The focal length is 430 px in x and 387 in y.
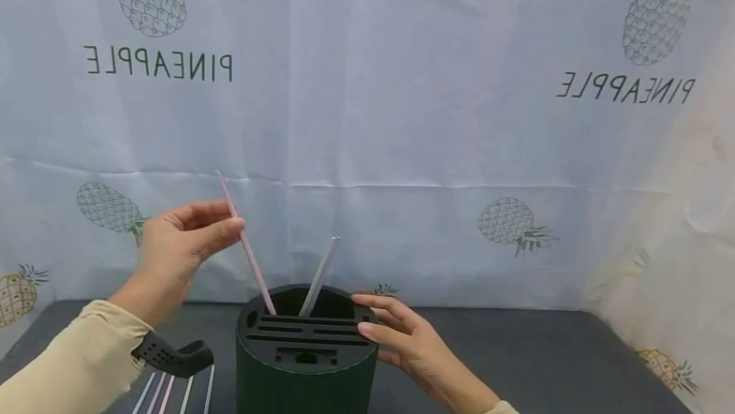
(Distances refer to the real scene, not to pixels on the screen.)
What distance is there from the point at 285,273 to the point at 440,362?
34.3 cm

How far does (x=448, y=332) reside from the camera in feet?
2.531

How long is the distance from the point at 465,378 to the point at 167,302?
28.3 centimetres

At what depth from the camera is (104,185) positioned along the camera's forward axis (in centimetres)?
58.0

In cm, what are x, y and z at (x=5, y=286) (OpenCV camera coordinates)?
(-61.7, 14.8, 65.2)

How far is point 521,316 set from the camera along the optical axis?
32.86 inches

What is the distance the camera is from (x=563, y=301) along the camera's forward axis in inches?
33.25

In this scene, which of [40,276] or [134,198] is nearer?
[134,198]

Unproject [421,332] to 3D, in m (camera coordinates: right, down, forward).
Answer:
(0.055, 0.142, 0.440)

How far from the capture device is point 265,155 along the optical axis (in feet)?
1.991

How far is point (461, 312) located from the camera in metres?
0.820

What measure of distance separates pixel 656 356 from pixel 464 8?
0.651 m

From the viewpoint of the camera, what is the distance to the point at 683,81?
0.652m

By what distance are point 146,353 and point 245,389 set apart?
0.161 metres

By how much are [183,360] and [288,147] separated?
1.142 ft

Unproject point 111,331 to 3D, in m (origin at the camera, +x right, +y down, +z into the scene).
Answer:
(-0.196, 0.105, 0.301)

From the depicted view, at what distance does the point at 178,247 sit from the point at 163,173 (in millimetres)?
282

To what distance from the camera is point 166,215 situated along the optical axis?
38.8cm

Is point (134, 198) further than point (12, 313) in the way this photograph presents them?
No

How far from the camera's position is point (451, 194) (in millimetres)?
680
